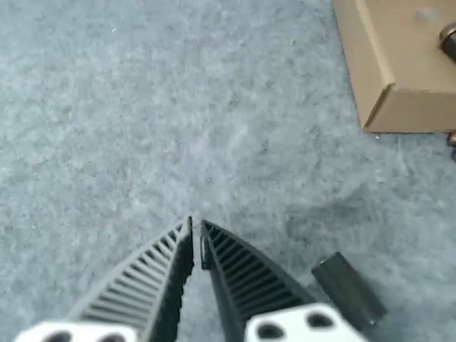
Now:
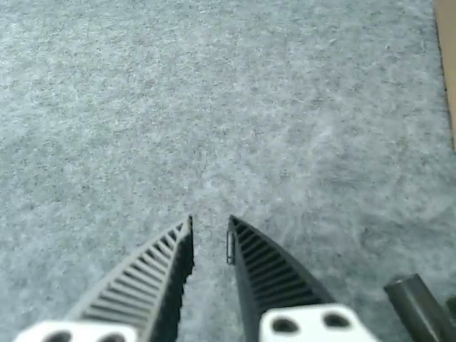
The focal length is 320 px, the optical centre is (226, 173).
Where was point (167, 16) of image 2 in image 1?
[77, 37]
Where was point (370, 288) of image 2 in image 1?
[299, 274]
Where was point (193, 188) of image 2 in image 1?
[121, 208]
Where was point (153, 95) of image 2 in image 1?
[71, 121]
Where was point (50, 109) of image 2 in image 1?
out of view
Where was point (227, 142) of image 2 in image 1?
[150, 156]
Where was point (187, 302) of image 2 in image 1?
hidden
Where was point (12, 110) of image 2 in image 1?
out of view
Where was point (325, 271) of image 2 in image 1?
hidden
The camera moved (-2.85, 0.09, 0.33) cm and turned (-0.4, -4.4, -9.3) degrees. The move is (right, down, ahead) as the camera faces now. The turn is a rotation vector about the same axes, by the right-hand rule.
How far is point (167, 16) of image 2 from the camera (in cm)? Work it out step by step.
In image 1: (77, 37)
Lens distortion: small
Corrected for the turn = (77, 37) rotated by (0.4, 4.4, 9.3) degrees = (129, 19)
Parallax in x = 129 - 167 = -38 px
Pixels from centre = 129 - 226 = -97 px
Depth = (focal length * move right - pixels from centre * move ahead) / parallax = (320 * (-2.85) - (-97) * 0.33) / (-38) = (-912 - (-32.01)) / (-38) = -879.99 / (-38) = 23.2 cm
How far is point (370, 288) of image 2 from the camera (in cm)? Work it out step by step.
In image 1: (299, 274)
Lens distortion: small
Corrected for the turn = (299, 274) rotated by (0.4, 4.4, 9.3) degrees = (307, 286)
Parallax in x = 307 - 370 = -63 px
Pixels from centre = 307 - 226 = 81 px
Depth = (focal length * move right - pixels from centre * move ahead) / parallax = (320 * (-2.85) - 81 * 0.33) / (-63) = (-912 - 26.73) / (-63) = -938.73 / (-63) = 14.9 cm
